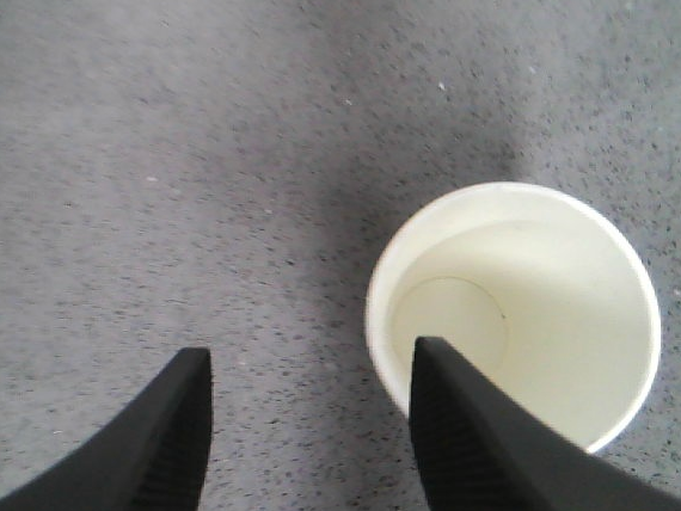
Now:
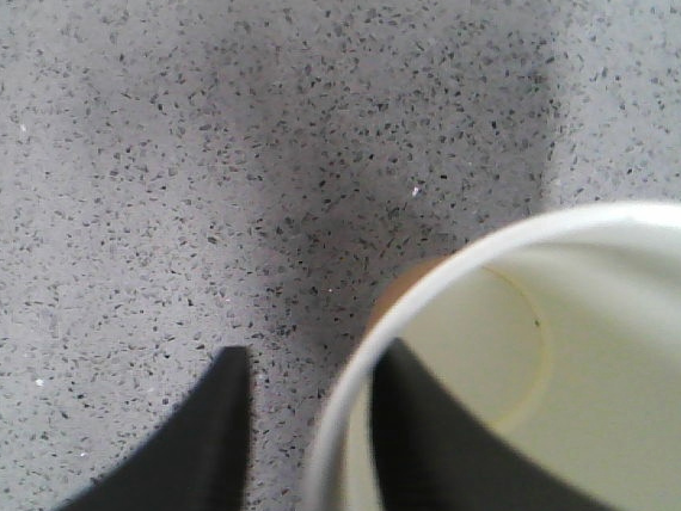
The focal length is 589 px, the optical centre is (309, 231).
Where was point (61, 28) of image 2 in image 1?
[206, 133]
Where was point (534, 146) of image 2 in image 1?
hidden
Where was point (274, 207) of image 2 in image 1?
[331, 243]
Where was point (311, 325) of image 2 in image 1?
[353, 321]
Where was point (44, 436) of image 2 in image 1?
hidden
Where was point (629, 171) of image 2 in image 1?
hidden
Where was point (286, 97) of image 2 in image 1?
[342, 175]
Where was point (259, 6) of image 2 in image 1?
[328, 122]
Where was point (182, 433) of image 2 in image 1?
on the gripper
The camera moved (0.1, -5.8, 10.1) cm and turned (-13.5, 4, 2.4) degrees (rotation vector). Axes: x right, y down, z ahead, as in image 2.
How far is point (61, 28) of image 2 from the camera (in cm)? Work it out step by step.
In image 1: (206, 133)
Lens distortion: small
Without the rotation = (206, 133) rotated by (13.5, -4, -2.4) degrees = (146, -15)
Parallax in x = 146 - 61 = 85 px
Pixels from centre = 146 - 309 = -163 px
Depth = (focal length * move right - pixels from centre * move ahead) / parallax = (589 * 0.1 - (-163) * 10.1) / 85 = (58.9 - (-1646.3)) / 85 = 1705.2 / 85 = 20.1 cm
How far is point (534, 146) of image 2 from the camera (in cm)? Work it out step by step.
In image 1: hidden, so can't triangulate
Depth by eye ≈ 20.3 cm
